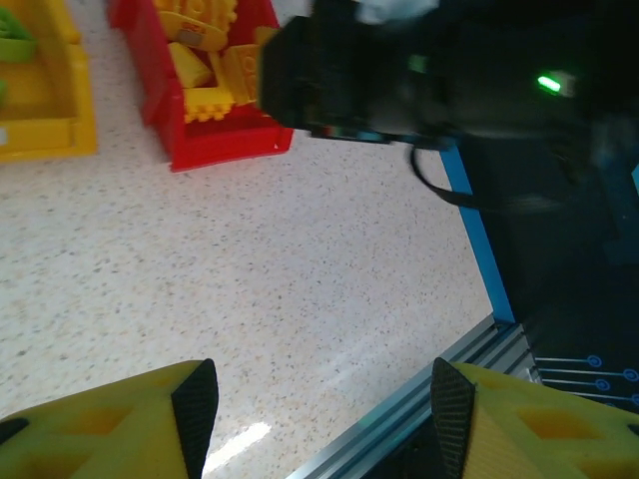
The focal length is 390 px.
What's the range from the camera to pixel (267,197)? Use m. Just the number. 0.395
Would you say pixel (326,281) or pixel (332,102) is farther from the camera? pixel (326,281)
Kindly provide the distance between pixel (326,281) and pixel (403,456). Use m. Just the number. 0.212
If I drew a straight line from pixel (65,272) to pixel (541,271), how long would it be? Use m. Just the number. 0.603
Are the camera and pixel (403,456) separated by more than 0.2 m? Yes or no? yes
